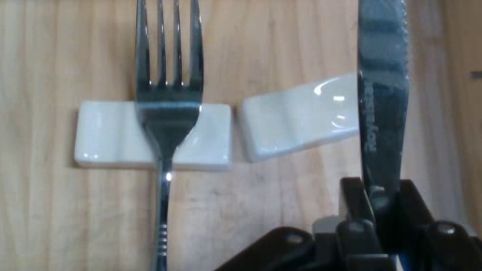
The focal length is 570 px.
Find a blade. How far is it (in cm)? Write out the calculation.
Pixel: (384, 64)
Opposite edges: (357, 45), (408, 45)
Size in pixels = 408 - 357 = 51 px
Physical size ≈ 1.5 cm
Depth = focal length × physical size / size in pixels = 570 × 1.5 / 51 = 16.8 cm
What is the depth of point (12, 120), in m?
0.294
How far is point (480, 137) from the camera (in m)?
0.289
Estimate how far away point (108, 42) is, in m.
0.308
